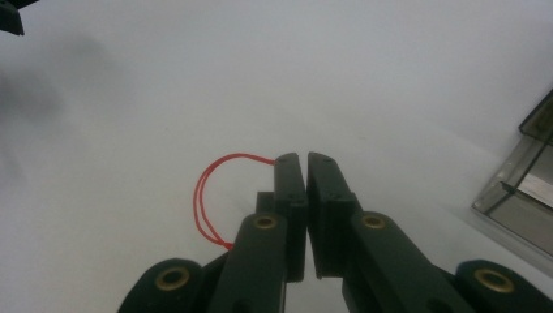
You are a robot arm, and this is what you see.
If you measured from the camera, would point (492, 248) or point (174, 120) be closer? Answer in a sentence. Of point (492, 248) and point (174, 120), the shallower in depth is point (492, 248).
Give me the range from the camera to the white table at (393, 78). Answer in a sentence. The distance from the camera to the white table at (393, 78) is 21.1 centimeters.
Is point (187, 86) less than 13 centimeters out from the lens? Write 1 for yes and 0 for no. 0
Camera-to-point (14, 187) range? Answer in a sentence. The distance between the lens and point (14, 187) is 19.8 centimeters.
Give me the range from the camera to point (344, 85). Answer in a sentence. From the lens, point (344, 85) is about 21.3 centimeters away.
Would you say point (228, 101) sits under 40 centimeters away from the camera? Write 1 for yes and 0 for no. 1
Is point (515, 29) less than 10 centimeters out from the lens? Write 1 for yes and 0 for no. 0
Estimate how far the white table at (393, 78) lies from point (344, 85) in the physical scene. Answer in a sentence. The direct distance between point (344, 85) and the white table at (393, 78) works out to 3.6 centimeters.
